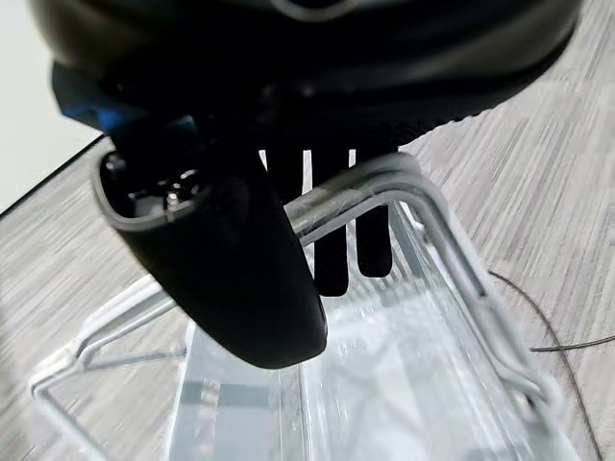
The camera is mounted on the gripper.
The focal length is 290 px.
**Tell me the distance from the viewpoint to the spot at 256,148. Give it in centimetres.**
6.2 centimeters.

**For this image, determine the depth of the spot at 494,339. Give it in centimetres.**
14.8 centimeters.

**Of the spot at 555,126 and the spot at 550,365, which has the smaller depth?**
The spot at 550,365.

**Tell me the distance from the camera to the spot at 483,253. Give it in centimetres.**
72.2 centimeters.

**What's the 3D distance the spot at 256,148 to the spot at 419,216? Give it in centimetres.**
6.1 centimeters.

**Depth to the spot at 362,167, please. Give it in centimetres.**
8.4 centimeters.

**Quick one: depth of the spot at 419,216? Give it in centimetres.**
9.7 centimeters.

**So how far is the spot at 550,365 from the spot at 483,253? Give it in centimetres.**
27.8 centimeters.

